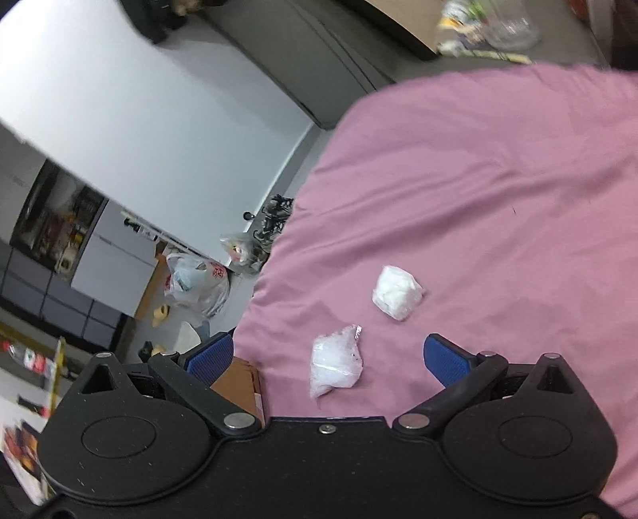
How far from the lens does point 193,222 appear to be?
1.22 m

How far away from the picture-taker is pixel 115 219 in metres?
1.86

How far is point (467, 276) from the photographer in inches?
9.63

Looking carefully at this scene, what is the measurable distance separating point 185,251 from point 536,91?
158.4cm

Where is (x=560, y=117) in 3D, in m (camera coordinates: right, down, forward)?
(0.256, -0.159, 0.222)

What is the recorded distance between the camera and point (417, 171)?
32.8cm

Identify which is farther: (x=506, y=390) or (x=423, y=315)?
(x=423, y=315)

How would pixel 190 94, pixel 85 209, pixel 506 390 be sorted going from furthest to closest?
1. pixel 85 209
2. pixel 190 94
3. pixel 506 390

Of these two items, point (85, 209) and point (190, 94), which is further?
point (85, 209)

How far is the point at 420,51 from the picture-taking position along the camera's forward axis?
0.48 m

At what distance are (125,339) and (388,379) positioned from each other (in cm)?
288.0

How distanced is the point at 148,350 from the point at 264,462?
6.967 ft

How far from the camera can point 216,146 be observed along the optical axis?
3.954 ft

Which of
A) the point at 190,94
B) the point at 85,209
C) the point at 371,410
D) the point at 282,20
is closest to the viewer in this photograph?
the point at 371,410

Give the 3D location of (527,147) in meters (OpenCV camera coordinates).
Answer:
(0.209, -0.121, 0.244)

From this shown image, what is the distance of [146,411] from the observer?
0.170 ft

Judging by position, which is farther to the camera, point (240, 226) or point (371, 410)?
point (240, 226)

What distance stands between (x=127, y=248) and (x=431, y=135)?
93.42 inches

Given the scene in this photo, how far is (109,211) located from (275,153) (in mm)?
1478

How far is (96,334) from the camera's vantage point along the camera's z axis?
7.359ft

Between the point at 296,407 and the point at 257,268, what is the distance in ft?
3.34

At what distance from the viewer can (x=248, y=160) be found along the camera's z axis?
1.33 m

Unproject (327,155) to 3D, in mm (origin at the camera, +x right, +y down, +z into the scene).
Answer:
(-1, -178, 476)
